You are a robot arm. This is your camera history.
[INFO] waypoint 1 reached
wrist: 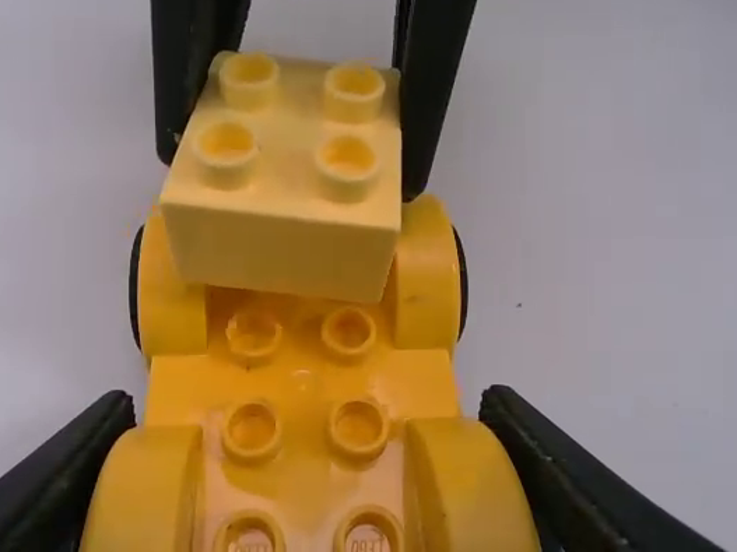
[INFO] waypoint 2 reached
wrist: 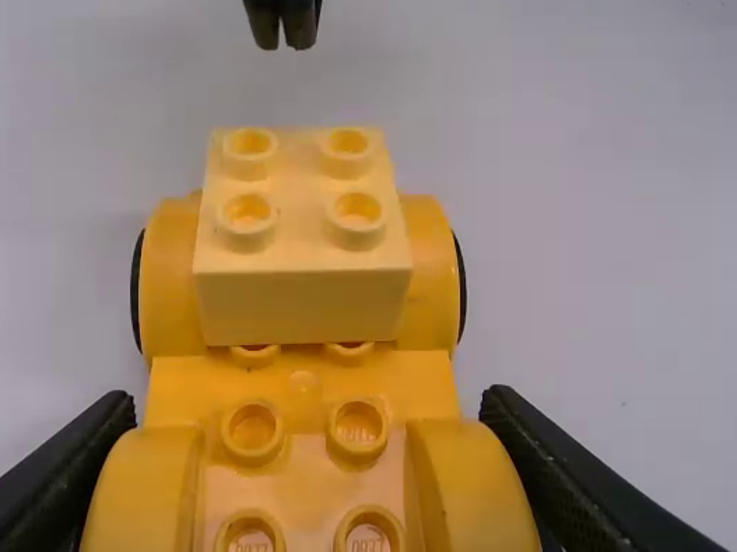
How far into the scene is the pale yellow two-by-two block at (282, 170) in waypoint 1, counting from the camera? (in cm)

7.8

